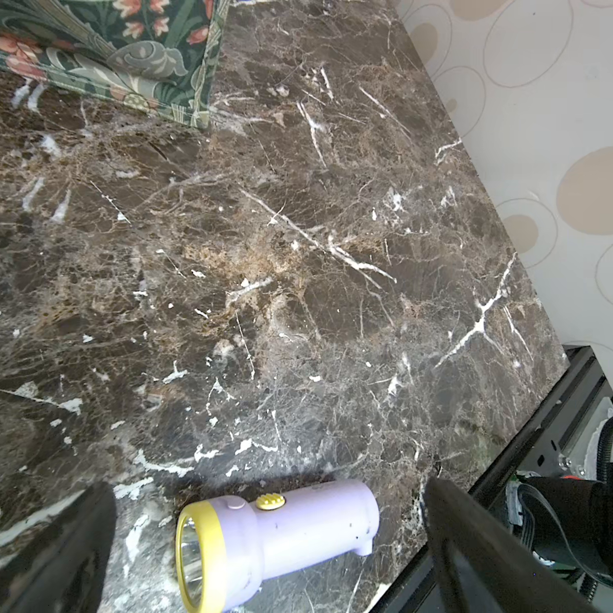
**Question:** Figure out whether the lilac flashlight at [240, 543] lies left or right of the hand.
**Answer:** I'm going with left.

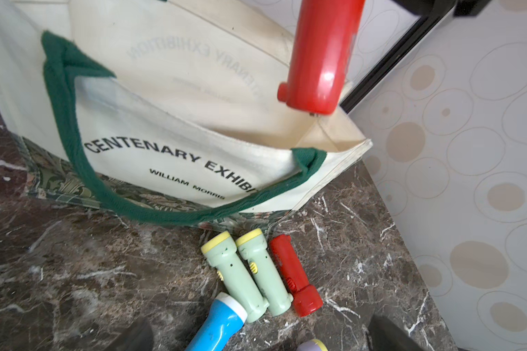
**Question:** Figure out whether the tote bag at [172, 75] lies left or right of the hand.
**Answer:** I'm going with left.

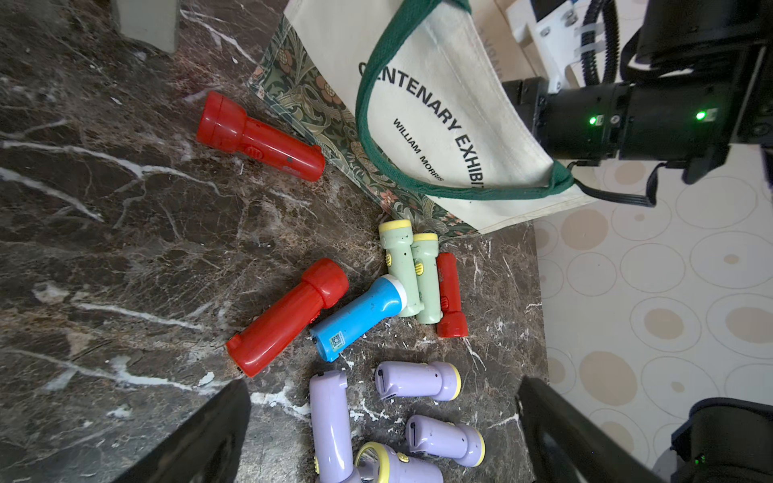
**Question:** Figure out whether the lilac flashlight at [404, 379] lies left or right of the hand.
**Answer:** I'm going with right.

